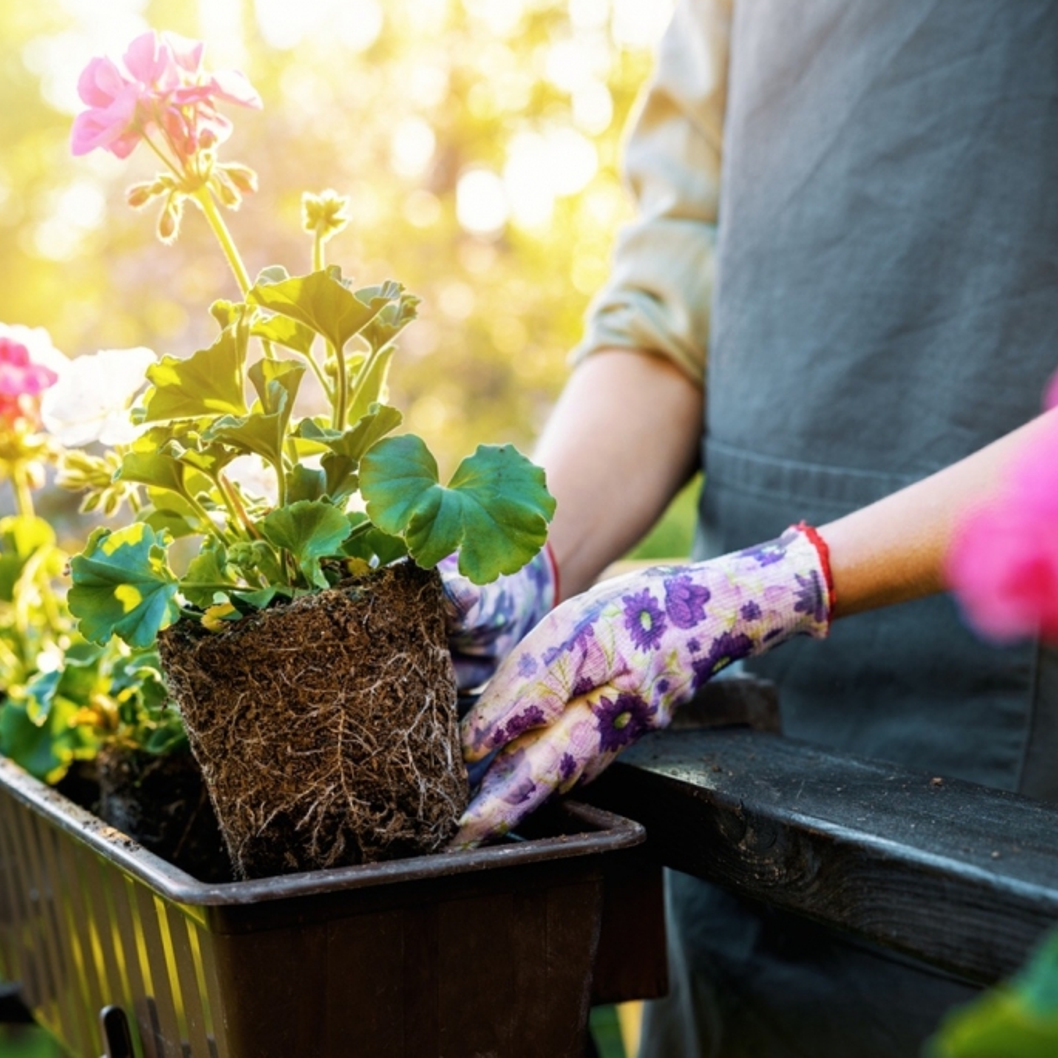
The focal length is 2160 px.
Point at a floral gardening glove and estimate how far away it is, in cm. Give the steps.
Location: (629, 666)
Edges: (453, 842), (820, 542)
Apparent size = sqrt((820 - 453)**2 + (842 - 542)**2) = 474 px
Actual size ~ 20.0 cm
Depth = focal length * actual size / apparent size = 2160 * 20.0 / 474 = 91.1 cm
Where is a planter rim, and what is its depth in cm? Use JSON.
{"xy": [284, 885], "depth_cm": 76.0}
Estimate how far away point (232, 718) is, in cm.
84.9
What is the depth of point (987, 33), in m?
1.145
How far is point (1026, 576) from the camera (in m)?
0.505
